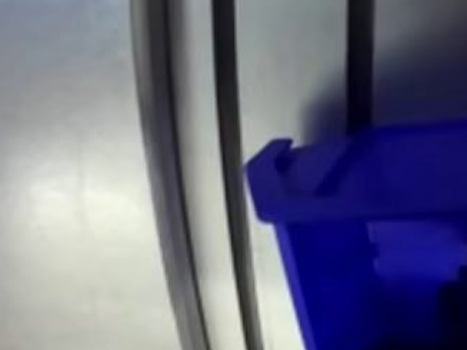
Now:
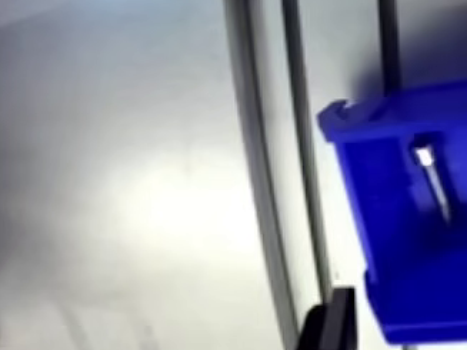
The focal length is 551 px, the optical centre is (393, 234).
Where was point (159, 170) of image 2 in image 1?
[48, 211]
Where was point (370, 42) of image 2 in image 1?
[333, 60]
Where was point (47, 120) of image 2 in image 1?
out of view
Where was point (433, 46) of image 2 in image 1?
[423, 68]
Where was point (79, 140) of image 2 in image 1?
out of view
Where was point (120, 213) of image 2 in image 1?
[7, 258]
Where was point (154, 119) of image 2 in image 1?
[41, 144]
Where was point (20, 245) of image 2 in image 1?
out of view
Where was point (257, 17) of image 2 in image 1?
[177, 12]
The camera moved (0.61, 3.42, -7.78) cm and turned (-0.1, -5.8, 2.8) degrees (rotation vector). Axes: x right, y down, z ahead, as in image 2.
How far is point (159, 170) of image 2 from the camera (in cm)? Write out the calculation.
Same point in image 1: (48, 211)
Lens distortion: too large to triangulate
Depth by eye ≈ 30.3 cm
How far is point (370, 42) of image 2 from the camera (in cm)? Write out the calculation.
Same point in image 1: (333, 60)
Lens distortion: too large to triangulate
Depth by eye ≈ 25.8 cm
